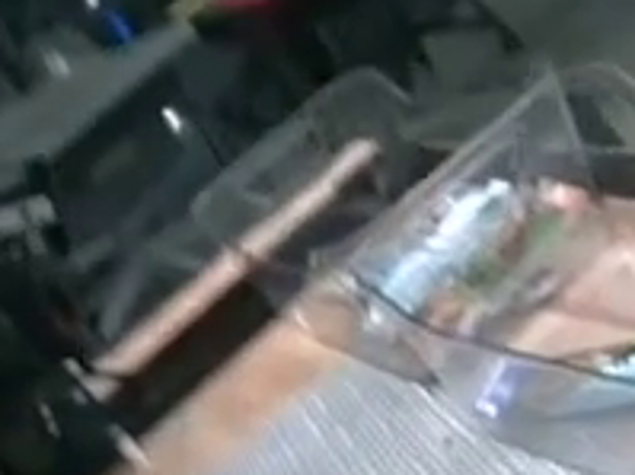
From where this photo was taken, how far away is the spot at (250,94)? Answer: Roughly 261.0 cm
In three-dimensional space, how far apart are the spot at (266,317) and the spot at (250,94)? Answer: Roughly 188.2 cm
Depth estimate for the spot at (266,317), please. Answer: Roughly 77.8 cm
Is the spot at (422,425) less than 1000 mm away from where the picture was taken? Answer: Yes
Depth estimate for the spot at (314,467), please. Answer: Roughly 58.0 cm
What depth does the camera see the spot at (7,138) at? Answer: Roughly 140.3 cm
